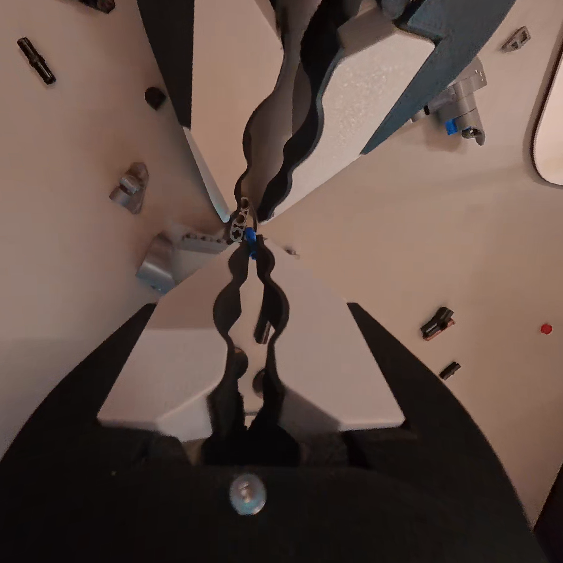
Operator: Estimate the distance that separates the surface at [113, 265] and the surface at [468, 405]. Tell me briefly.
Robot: Roughly 0.29 m in a straight line.
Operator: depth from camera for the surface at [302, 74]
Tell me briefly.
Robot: Looks like 0.15 m.
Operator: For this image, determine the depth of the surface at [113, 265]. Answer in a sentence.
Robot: I'd estimate 0.16 m.
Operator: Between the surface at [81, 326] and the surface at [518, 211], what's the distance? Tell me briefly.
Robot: Roughly 0.29 m.
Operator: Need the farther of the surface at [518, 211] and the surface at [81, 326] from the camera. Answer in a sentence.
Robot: That's the surface at [518, 211].
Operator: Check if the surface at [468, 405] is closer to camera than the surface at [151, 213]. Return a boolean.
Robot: false
